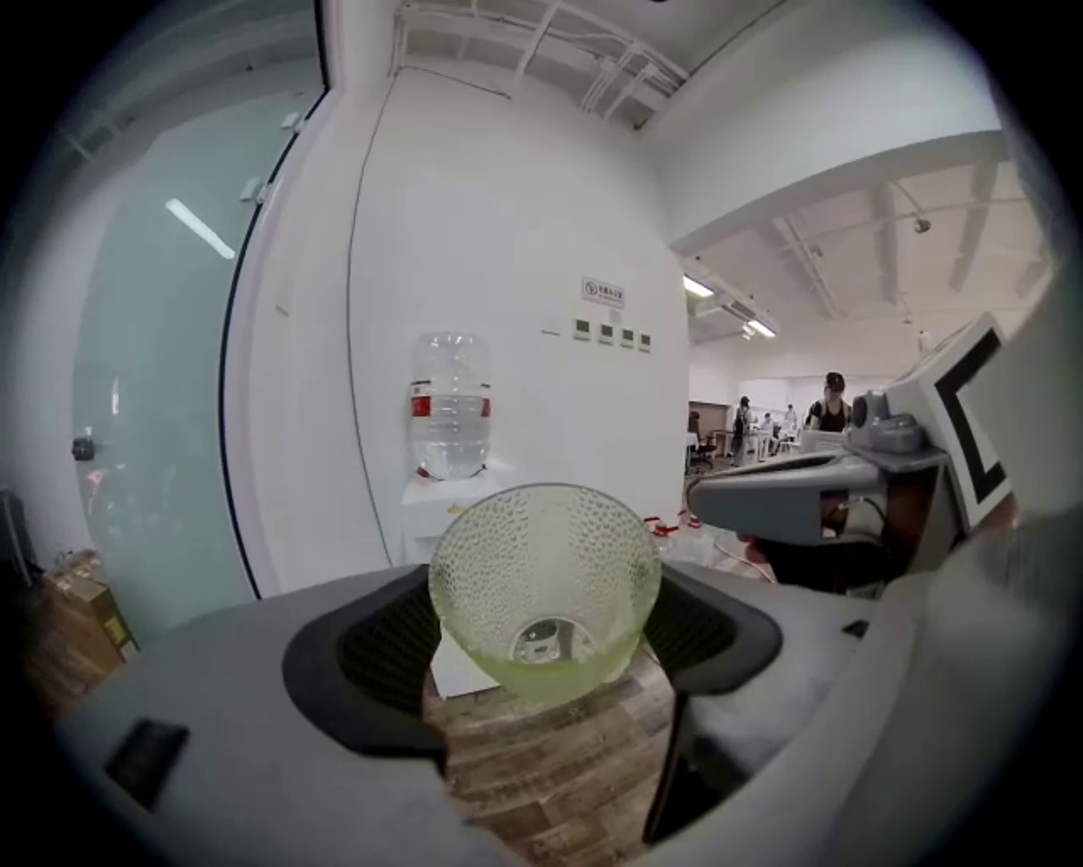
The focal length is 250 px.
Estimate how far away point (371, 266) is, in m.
0.729
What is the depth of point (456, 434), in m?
0.709
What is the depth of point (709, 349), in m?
5.050
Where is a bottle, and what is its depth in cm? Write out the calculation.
Pixel: (449, 390)
Endpoints: (450, 332), (450, 478)
Span in the image = 478 - 332 = 146 px
Actual span ~ 43.4 cm
Depth = focal length * actual span / span in the image = 250 * 43.4 / 146 = 74.3 cm
